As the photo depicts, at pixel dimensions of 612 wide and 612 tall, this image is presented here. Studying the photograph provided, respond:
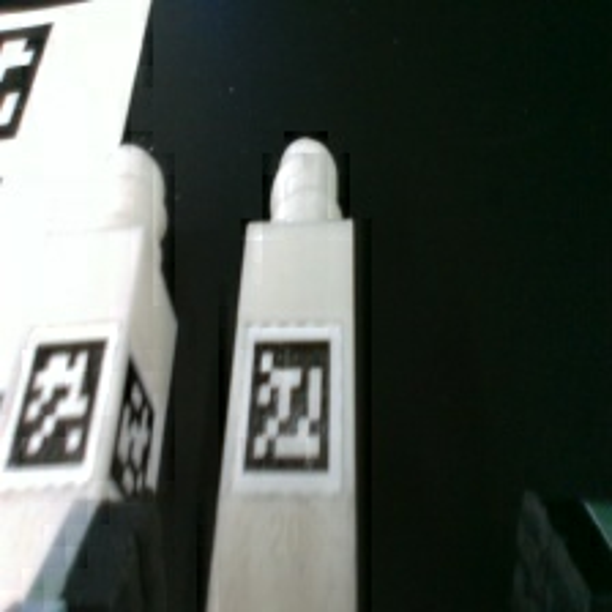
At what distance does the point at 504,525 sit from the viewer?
0.388ft

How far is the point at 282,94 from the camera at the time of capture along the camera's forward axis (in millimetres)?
187

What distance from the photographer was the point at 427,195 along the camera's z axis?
0.528ft

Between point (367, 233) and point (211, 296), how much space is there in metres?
0.057

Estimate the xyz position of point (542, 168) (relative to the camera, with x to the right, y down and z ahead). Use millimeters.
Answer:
(86, -28, 161)

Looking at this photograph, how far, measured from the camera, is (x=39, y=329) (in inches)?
4.57

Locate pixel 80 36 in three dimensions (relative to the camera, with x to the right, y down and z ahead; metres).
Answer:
(-0.113, -0.073, 0.214)

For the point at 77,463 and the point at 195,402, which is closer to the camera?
the point at 77,463

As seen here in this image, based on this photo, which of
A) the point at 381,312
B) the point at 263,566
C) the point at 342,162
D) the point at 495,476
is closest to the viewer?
the point at 263,566

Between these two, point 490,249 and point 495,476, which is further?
point 490,249

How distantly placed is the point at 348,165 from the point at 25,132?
0.143 m

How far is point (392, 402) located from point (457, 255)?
41 mm

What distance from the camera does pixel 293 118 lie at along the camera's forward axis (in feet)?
0.594

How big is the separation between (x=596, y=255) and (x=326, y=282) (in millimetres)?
99

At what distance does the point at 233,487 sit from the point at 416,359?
0.067 meters

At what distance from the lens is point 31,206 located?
0.575 feet

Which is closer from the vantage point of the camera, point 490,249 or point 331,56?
point 490,249

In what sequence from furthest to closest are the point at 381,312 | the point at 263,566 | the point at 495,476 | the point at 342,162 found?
the point at 342,162, the point at 381,312, the point at 495,476, the point at 263,566

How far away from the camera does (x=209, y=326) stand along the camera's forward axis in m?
0.148

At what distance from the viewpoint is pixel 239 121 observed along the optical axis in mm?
183

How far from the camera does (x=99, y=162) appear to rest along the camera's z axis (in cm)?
18.1

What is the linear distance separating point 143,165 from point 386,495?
0.098 metres

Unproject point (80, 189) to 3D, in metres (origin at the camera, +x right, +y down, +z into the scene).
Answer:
(-0.093, -0.025, 0.176)
